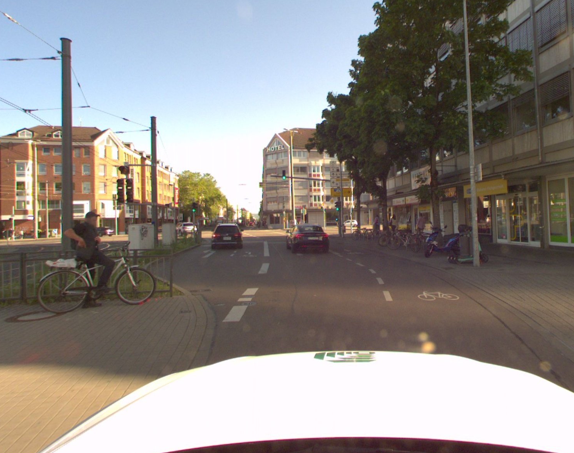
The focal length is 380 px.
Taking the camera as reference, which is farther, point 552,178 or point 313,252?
point 313,252

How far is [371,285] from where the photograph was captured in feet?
27.6

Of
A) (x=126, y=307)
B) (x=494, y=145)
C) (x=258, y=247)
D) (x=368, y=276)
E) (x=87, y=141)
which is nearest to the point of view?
(x=126, y=307)

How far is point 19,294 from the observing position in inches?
306

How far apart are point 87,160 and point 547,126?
75.3 meters

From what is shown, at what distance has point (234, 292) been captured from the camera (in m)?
8.32

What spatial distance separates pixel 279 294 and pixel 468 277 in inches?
187

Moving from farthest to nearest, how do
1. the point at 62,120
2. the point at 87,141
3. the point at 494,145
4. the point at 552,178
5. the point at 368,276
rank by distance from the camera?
the point at 87,141 > the point at 494,145 > the point at 552,178 > the point at 62,120 > the point at 368,276

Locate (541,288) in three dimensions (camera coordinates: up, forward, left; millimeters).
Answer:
(-1254, 7076, -5217)

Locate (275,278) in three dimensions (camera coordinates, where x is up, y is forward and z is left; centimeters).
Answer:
(-138, 1031, 22)

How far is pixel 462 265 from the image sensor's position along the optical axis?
37.2 feet

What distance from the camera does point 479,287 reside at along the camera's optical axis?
764 cm

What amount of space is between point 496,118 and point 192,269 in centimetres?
1195

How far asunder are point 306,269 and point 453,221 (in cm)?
1558

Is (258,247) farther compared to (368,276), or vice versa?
(258,247)

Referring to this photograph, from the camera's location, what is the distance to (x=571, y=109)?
12.5m

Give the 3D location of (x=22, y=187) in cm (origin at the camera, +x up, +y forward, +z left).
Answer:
(736, 7648, 4756)

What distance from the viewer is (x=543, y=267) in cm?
976

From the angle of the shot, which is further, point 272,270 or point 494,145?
point 494,145

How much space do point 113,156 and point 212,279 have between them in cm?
7361

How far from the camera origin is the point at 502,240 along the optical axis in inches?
679

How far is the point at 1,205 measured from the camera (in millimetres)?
70425

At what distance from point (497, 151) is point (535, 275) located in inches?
425
